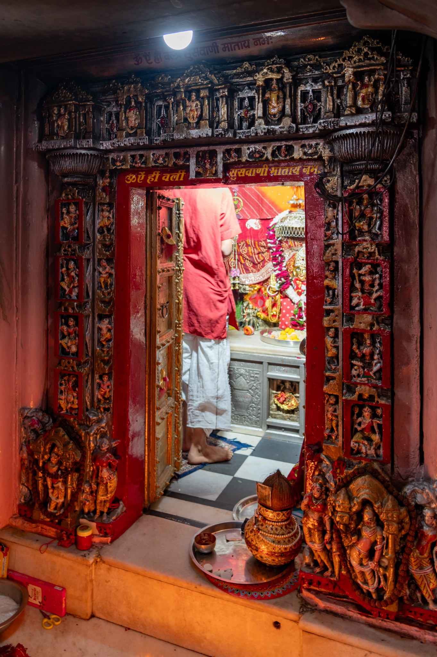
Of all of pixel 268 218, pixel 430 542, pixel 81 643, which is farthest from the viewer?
pixel 268 218

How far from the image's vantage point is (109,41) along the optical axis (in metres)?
3.03

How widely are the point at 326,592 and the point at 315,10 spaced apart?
339 centimetres

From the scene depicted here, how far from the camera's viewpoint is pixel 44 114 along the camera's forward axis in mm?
3479

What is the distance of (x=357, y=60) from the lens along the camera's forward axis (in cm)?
266

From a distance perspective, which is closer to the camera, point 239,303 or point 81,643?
point 81,643

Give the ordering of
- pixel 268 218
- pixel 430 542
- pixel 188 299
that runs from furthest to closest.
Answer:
pixel 268 218 > pixel 188 299 > pixel 430 542

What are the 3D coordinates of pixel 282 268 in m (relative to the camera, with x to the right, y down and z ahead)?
(0.96, -0.91, 7.07)

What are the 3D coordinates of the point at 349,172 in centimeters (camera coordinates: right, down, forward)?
(78, -92, 279)

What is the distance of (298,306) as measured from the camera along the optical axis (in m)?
7.00

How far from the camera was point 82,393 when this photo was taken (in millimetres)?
3553

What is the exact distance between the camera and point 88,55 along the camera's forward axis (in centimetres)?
323

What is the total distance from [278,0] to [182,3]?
506 millimetres

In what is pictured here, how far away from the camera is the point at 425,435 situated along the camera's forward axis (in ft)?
8.87

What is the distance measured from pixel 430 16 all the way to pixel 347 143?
838 millimetres

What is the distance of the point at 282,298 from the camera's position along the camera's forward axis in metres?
7.16

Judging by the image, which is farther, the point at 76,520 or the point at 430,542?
the point at 76,520

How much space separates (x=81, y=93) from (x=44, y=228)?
101 cm

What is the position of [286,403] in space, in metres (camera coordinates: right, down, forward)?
(0.87, 0.96, 6.05)

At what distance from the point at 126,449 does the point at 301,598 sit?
1.59 m

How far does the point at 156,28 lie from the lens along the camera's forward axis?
9.07 ft

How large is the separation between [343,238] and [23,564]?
3256mm

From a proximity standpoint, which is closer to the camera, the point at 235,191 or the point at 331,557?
the point at 331,557
